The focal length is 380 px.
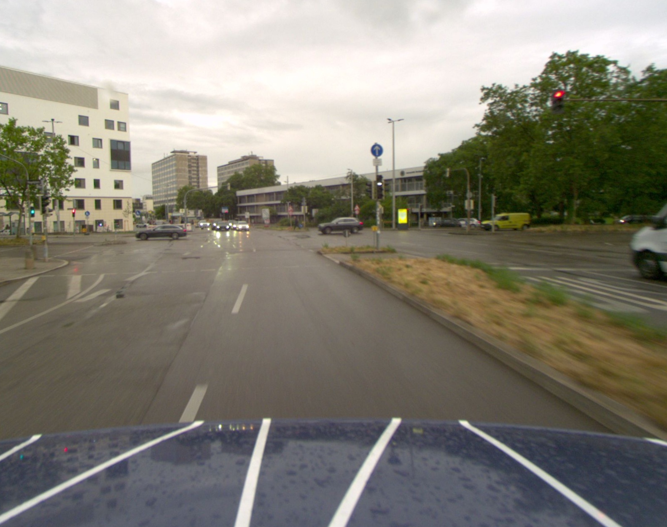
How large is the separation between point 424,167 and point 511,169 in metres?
38.3

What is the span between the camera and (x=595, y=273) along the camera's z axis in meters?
13.1

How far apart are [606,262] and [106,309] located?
17.3 m

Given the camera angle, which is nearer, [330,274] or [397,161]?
[330,274]

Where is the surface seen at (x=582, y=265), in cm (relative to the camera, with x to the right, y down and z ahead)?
(856, -3, 1550)

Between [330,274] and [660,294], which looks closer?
[660,294]

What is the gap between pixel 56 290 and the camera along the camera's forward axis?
31.0 feet

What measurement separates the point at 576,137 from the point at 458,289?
112ft

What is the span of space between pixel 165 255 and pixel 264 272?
9.32 meters

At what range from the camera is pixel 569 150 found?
33.1 metres

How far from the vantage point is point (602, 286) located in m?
10.9

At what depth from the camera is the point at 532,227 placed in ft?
146

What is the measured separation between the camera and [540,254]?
19.9 m

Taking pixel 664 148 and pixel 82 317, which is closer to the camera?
pixel 82 317

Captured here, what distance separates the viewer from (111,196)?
212 ft

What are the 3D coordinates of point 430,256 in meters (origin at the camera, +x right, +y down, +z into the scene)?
(4.12, -0.42, 18.44)

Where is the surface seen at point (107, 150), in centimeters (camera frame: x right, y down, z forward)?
(-4180, -2071, 6301)

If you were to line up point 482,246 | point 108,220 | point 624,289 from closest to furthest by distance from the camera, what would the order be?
point 624,289, point 482,246, point 108,220

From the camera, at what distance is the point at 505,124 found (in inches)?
1454

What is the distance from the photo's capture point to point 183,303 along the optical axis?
8030 mm

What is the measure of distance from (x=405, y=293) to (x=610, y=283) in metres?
6.32

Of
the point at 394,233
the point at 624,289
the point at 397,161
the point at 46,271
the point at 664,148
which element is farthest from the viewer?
the point at 397,161

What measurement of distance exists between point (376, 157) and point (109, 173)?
64561mm
